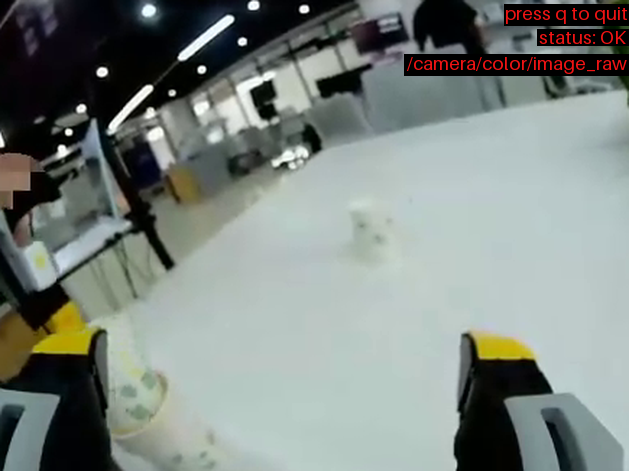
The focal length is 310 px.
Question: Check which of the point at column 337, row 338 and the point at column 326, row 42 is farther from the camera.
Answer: the point at column 326, row 42

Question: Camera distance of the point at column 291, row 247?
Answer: 56.9 cm

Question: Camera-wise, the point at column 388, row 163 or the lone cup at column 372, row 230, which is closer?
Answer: the lone cup at column 372, row 230

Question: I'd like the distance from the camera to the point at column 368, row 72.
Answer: 106.1 cm

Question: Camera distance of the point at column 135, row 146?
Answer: 461.8 cm

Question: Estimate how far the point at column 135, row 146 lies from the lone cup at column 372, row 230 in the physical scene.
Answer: 553.2 cm

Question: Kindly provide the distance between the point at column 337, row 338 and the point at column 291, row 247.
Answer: 26.9 cm

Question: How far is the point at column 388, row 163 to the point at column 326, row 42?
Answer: 505.3 cm

